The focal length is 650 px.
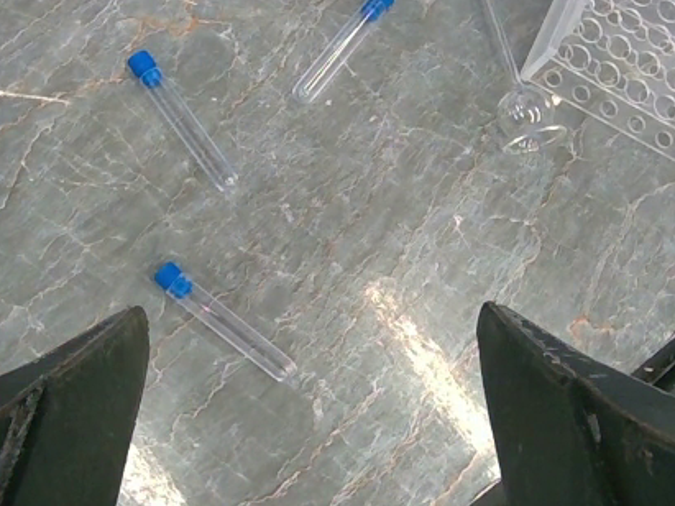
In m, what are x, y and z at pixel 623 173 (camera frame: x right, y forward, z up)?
(0.168, 0.381, 0.047)

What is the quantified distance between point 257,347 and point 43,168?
0.468ft

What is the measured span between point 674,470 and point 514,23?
0.363 m

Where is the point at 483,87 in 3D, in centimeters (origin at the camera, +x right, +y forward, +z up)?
(8.5, 37.5, 9.6)

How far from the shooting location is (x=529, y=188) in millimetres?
369

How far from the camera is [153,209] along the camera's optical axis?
1.083 ft

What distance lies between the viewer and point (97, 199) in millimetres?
326

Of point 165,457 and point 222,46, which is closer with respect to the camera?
point 165,457

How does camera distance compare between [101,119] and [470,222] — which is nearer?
[101,119]

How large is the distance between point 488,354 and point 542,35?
28.6cm

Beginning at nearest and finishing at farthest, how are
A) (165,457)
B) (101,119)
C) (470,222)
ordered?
1. (165,457)
2. (101,119)
3. (470,222)

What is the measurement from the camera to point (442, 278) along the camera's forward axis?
1.151 ft

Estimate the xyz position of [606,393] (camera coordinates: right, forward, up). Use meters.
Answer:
(0.039, 0.093, -0.020)

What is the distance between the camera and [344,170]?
13.85 inches

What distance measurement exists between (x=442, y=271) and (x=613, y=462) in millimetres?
270

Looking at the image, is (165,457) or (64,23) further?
(64,23)

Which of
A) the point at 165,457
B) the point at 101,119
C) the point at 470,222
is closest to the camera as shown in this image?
the point at 165,457

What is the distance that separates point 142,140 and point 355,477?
0.205 meters

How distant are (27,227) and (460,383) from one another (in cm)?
23.6

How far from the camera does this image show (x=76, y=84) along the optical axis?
334mm

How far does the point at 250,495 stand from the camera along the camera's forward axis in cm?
31.5

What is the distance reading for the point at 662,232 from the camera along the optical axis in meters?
0.379

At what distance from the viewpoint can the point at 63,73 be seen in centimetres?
33.4
